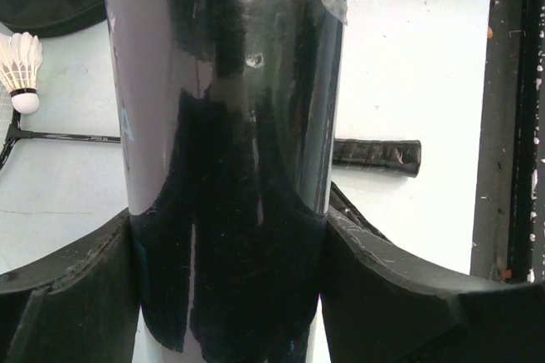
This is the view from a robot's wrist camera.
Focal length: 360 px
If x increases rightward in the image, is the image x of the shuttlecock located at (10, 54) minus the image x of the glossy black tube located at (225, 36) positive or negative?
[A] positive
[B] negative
B
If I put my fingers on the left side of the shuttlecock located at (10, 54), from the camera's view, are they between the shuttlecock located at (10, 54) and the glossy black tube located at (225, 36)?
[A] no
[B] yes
A
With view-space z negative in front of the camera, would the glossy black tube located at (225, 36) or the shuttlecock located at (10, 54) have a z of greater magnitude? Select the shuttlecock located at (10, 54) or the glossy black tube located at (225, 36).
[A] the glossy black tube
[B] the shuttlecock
B
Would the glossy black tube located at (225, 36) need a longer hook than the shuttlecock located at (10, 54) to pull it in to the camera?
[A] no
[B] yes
A
